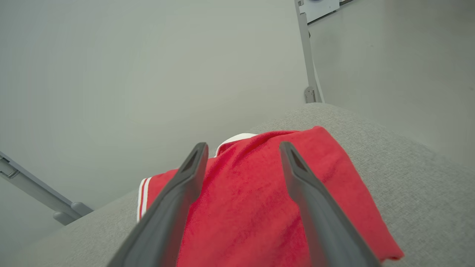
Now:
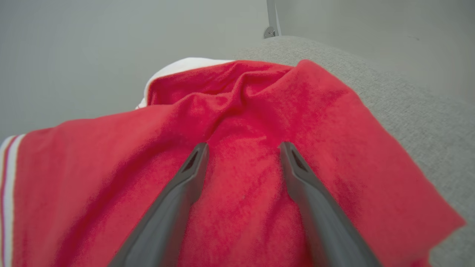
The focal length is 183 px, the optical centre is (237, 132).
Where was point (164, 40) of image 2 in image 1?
[220, 97]
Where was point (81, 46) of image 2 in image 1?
[163, 104]
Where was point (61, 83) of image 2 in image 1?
[147, 129]
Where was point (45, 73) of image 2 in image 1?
[138, 122]
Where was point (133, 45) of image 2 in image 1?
[197, 102]
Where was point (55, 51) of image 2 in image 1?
[147, 108]
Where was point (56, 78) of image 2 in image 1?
[144, 125]
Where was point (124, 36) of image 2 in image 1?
[192, 96]
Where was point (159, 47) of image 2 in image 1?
[216, 102]
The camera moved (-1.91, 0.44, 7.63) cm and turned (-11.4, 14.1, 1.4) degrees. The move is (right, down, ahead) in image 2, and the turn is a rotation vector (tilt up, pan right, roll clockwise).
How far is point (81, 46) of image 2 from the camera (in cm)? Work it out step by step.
Same point in image 1: (163, 104)
Lens distortion: too large to triangulate
Estimated depth ~ 35.7 cm
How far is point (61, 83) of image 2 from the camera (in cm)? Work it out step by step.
Same point in image 1: (147, 129)
Lens distortion: too large to triangulate
Estimated depth ~ 37.9 cm
